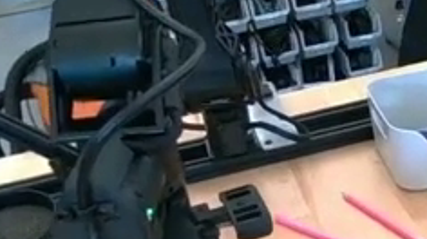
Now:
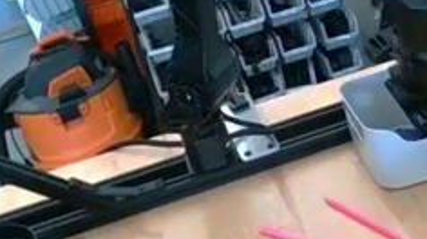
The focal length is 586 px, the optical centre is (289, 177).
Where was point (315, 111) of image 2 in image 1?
[339, 106]
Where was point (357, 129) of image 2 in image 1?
[381, 127]
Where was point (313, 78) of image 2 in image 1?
[332, 75]
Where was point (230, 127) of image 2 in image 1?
[253, 115]
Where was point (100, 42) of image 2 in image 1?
hidden
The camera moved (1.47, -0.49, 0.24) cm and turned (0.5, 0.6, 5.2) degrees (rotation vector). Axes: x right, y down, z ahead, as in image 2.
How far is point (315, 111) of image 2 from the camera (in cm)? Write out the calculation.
In image 1: (339, 106)
Lens distortion: small
Corrected for the turn = (339, 106) rotated by (-0.5, -0.6, -5.2) degrees = (326, 107)
Shift in x = 326 - 315 = 11 px
Pixels from centre = 326 - 289 = 37 px
Depth = (focal length · move right - pixels from centre · move ahead) / shift = (586 · 1.47 - 37 · 0.24) / 11 = (861.42 - 8.88) / 11 = 852.54 / 11 = 77.5 cm
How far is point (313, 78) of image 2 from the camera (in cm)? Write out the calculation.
In image 1: (332, 75)
Lens distortion: small
Corrected for the turn = (332, 75) rotated by (-0.5, -0.6, -5.2) degrees = (317, 77)
Shift in x = 317 - 313 = 4 px, too small to triangulate
Depth ≈ 249.6 cm
